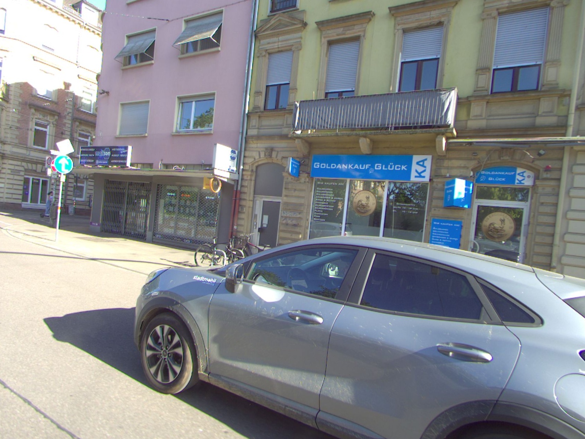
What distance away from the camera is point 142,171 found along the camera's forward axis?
14164 mm

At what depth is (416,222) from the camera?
15.5 m

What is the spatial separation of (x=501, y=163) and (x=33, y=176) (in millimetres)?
37286

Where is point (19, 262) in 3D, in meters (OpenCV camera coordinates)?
(-6.22, 0.94, 8.03)

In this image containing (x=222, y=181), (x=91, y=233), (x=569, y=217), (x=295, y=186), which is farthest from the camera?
(x=91, y=233)

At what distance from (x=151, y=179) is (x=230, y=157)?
16.4 feet

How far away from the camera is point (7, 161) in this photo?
26520 millimetres

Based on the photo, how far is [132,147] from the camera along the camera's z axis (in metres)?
16.6

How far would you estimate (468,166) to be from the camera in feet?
31.7

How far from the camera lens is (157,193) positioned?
51.0 feet

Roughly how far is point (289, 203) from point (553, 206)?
724 cm

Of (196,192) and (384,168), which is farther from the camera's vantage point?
(196,192)

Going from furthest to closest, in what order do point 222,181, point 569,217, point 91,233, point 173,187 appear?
point 91,233 → point 173,187 → point 222,181 → point 569,217

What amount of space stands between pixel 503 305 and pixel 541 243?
8.14 m

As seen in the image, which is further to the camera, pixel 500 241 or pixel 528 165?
pixel 500 241

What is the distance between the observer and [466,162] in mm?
9681

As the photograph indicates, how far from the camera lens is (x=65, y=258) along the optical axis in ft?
31.4

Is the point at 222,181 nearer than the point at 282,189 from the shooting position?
No

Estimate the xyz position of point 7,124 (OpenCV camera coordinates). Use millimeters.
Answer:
(-21091, -6741, 26424)

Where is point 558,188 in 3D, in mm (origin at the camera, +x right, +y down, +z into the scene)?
(6289, -707, 8696)

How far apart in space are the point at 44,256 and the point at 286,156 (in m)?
7.67

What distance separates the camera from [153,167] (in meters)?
16.0

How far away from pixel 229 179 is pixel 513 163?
29.0ft
